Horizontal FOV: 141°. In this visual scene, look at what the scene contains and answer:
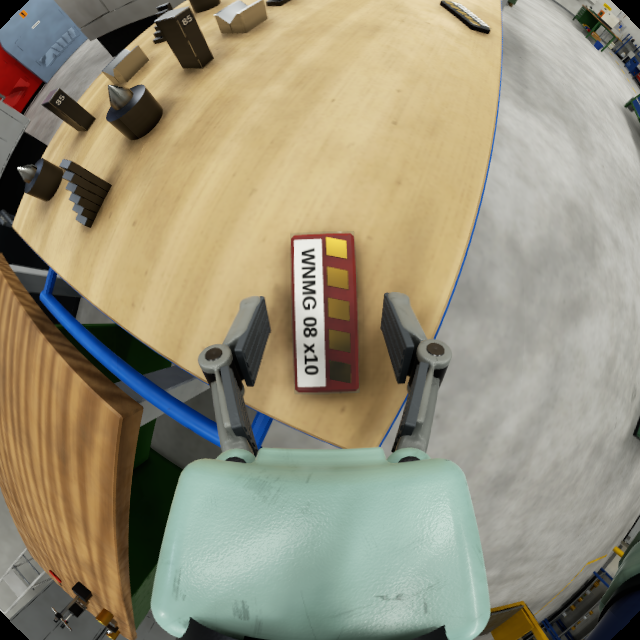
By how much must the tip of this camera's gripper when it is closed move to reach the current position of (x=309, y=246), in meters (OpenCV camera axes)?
(-0.009, -0.047, 0.018)

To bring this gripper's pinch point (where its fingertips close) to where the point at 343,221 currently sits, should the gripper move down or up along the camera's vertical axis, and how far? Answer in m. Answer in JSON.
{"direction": "up", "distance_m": 0.069}

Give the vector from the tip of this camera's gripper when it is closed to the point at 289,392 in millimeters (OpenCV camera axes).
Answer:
(-23, 47, 34)

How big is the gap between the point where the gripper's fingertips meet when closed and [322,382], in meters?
0.040

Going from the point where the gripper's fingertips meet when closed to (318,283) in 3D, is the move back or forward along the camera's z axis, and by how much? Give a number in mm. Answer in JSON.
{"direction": "forward", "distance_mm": 18}

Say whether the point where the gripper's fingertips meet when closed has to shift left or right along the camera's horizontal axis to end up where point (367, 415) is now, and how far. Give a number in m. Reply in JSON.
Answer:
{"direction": "right", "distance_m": 0.030}

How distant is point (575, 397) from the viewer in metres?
1.088

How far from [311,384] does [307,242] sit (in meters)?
0.087

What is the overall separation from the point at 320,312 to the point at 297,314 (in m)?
0.014

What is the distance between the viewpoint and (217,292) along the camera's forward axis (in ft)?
0.565

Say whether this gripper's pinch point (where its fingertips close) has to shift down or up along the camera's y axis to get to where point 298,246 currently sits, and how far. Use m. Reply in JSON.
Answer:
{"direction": "up", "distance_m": 0.047}

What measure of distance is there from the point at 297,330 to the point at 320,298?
2.3cm

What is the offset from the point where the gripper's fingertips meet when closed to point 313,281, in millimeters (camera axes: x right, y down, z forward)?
(-6, -25, 18)

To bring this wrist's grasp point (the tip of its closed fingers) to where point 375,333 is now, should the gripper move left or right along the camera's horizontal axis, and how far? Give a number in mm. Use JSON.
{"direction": "right", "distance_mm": 34}

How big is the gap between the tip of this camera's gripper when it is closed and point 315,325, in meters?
0.019

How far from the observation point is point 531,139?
1.096m

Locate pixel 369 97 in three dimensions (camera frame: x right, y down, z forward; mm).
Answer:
(44, -196, 168)

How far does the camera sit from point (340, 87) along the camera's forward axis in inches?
6.64

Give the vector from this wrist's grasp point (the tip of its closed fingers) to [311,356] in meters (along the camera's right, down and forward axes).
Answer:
(-0.008, 0.020, 0.018)

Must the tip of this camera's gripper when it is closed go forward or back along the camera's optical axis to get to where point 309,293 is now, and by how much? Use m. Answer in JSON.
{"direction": "forward", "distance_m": 0.018}
